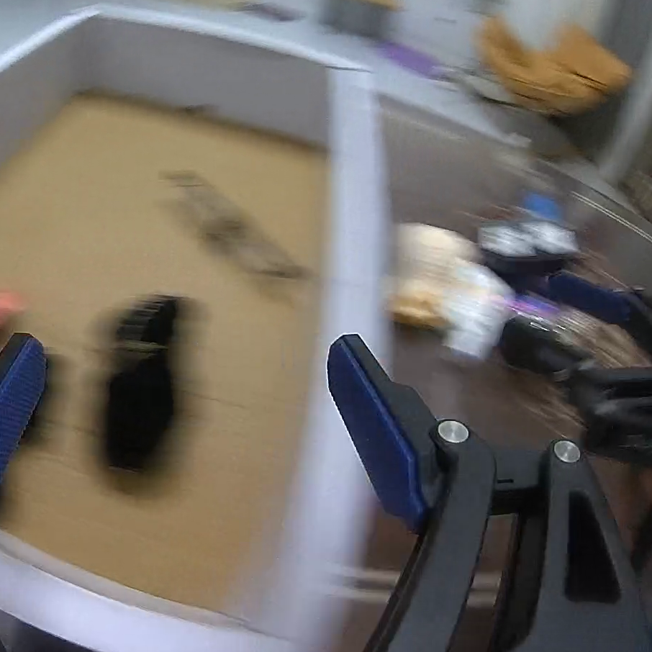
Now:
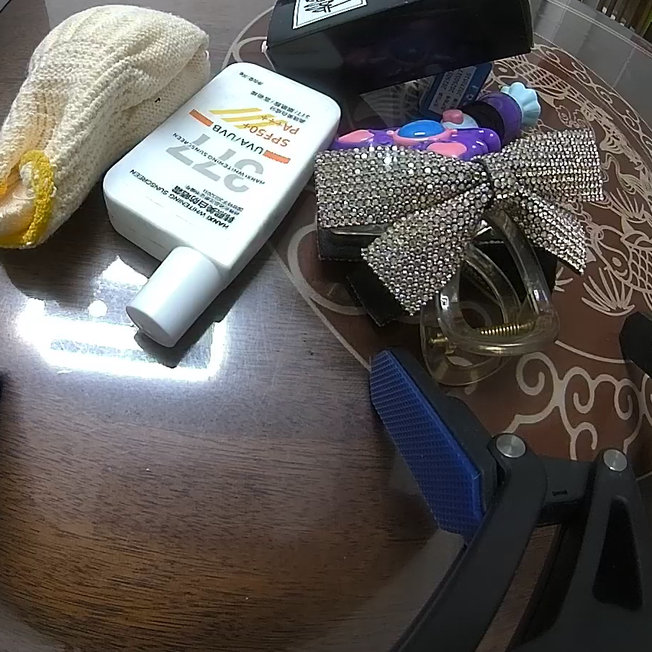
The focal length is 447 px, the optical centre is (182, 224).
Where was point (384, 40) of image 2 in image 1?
[538, 273]
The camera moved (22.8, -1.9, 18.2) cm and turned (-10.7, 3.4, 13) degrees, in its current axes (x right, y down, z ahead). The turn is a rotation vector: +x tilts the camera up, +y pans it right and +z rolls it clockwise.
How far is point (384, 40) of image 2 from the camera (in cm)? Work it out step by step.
Same point in image 1: (538, 273)
Lens distortion: too large to triangulate
Depth by eye ≈ 14.6 cm
